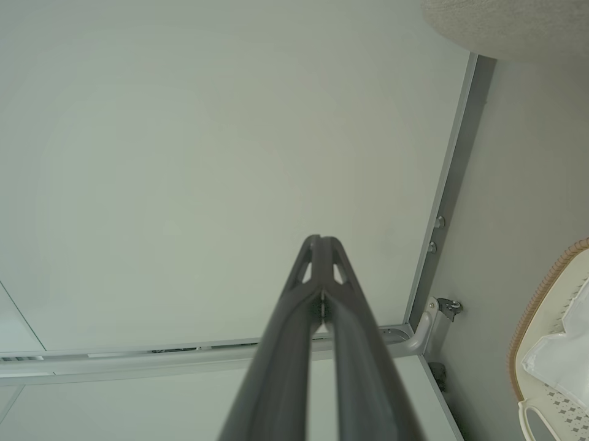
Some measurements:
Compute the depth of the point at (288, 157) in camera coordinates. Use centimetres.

approximately 68.9 cm

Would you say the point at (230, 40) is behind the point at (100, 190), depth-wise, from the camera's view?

no

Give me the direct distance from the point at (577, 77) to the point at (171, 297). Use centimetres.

approximately 100.0 cm

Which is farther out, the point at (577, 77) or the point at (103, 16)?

the point at (103, 16)

